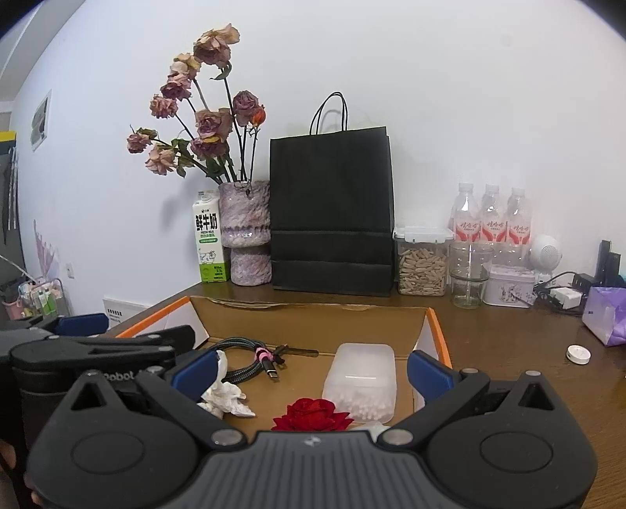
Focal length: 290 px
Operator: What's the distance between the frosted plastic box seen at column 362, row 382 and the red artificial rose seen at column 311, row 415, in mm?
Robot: A string stretched from the frosted plastic box seen at column 362, row 382 to the red artificial rose seen at column 311, row 415 would measure 59 millimeters.
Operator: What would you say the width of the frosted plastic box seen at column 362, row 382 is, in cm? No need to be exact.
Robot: The frosted plastic box seen at column 362, row 382 measures 7 centimeters across.
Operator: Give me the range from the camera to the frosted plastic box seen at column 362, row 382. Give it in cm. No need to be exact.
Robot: Looking through the camera, the frosted plastic box seen at column 362, row 382 is about 24 centimeters away.
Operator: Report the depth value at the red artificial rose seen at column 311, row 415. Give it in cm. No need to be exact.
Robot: The range from the camera to the red artificial rose seen at column 311, row 415 is 21 centimeters.
